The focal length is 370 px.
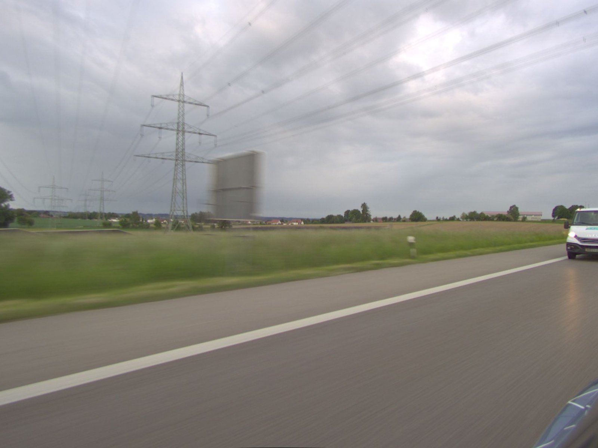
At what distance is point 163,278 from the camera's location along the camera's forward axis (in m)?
9.42

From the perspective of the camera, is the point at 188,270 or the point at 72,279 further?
the point at 188,270

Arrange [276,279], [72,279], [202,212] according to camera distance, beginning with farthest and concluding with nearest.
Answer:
[202,212]
[276,279]
[72,279]

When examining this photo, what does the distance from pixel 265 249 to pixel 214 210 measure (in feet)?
7.59

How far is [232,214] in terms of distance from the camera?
12.0 metres

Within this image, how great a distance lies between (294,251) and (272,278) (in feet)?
11.2

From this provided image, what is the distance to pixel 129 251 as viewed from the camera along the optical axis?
34.9 feet

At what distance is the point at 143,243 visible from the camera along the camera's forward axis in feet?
39.2

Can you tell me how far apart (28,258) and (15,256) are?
1.41 feet

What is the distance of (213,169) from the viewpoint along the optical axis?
42.8 feet

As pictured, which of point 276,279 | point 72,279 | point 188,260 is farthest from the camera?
point 188,260

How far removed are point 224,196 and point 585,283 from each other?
33.5ft

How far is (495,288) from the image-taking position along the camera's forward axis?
8.69 meters

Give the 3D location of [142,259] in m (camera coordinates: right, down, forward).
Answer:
(-4.17, 0.91, 9.74)

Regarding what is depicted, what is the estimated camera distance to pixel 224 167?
12.3m

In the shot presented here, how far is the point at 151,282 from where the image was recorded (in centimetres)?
920

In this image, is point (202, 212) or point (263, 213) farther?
point (202, 212)

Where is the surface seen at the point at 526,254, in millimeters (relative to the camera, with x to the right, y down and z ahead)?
(10979, 1400, 18463)

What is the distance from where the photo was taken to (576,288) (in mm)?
8763

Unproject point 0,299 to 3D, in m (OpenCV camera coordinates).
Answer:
(-5.86, 1.42, 7.03)

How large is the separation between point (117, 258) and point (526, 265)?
1354cm

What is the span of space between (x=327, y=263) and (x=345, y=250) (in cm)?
105
